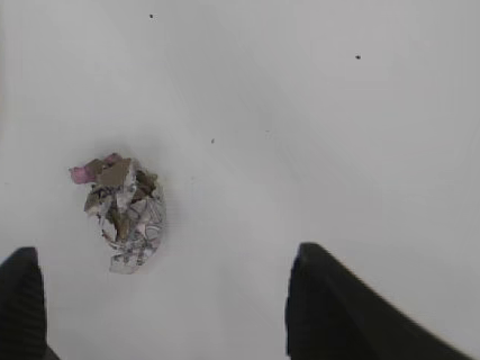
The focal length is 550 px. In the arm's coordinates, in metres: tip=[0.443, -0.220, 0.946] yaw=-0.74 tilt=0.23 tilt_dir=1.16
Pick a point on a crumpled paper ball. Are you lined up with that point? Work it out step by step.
Crumpled paper ball: at (125, 212)
Going straight down, the gripper lands at: (181, 131)
Offset right in the image ≈ -0.026 m
Offset up in the image ≈ -0.037 m
Image right, in the arm's axes = (cos(yaw), sin(yaw)) = (cos(-0.74), sin(-0.74)) = (0.738, -0.674)
Image up, in the arm's axes = (-sin(yaw), cos(yaw)) = (0.674, 0.738)
Move = offset right × image right + offset up × image up = -0.026 × (0.738, -0.674) + (-0.037) × (0.674, 0.738) = (-0.044, -0.010) m
New position = tip + move = (0.443, -0.220) + (-0.044, -0.010) = (0.399, -0.230) m
Distance to move = √((-0.044)² + (-0.010)²) = 0.045 m
Lined up (within 0.02 m)? 0.045 ≥ 0.02, so no
